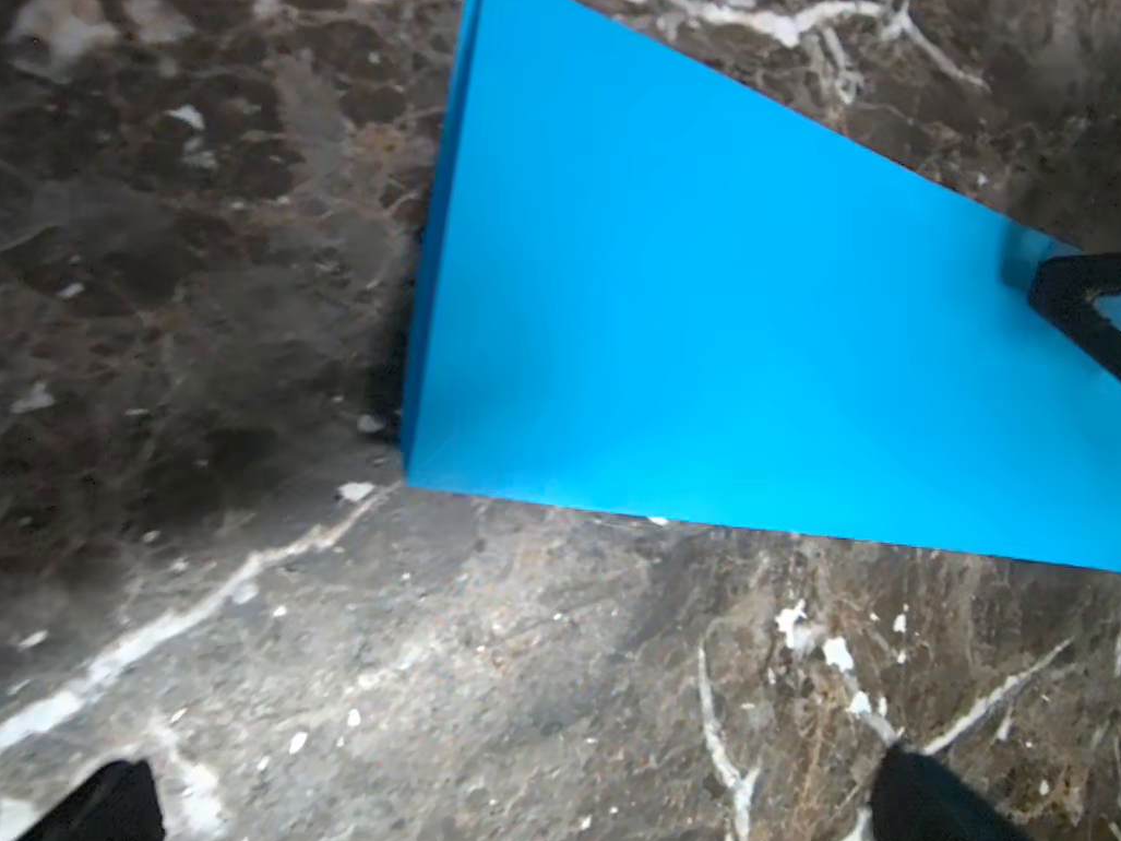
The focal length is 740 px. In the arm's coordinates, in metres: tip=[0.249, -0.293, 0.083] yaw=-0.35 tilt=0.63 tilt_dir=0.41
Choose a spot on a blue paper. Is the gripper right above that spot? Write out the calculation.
Blue paper: at (730, 329)
Going straight down, the gripper lands at: (356, 615)
Error right in the image ≈ 0.098 m
Error up in the image ≈ 0.056 m
Image right, in the arm's axes = (cos(yaw), sin(yaw)) = (cos(-0.35), sin(-0.35)) = (0.939, -0.343)
Image up, in the arm's axes = (-sin(yaw), cos(yaw)) = (0.343, 0.939)
Move = error right × image right + error up × image up = 0.098 × (0.939, -0.343) + 0.056 × (0.343, 0.939) = (0.111, 0.019) m
New position = tip + move = (0.249, -0.293) + (0.111, 0.019) = (0.360, -0.274) m
Distance to move = √(0.111² + 0.019²) = 0.113 m
Lined up (within 0.02 m)? 0.113 ≥ 0.02, so no
